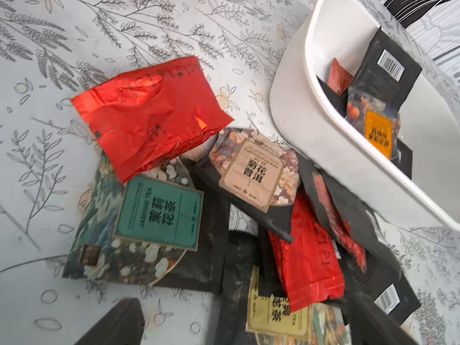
gap between jaw tips and the red sachet seen at (153, 112)? 11.5 centimetres
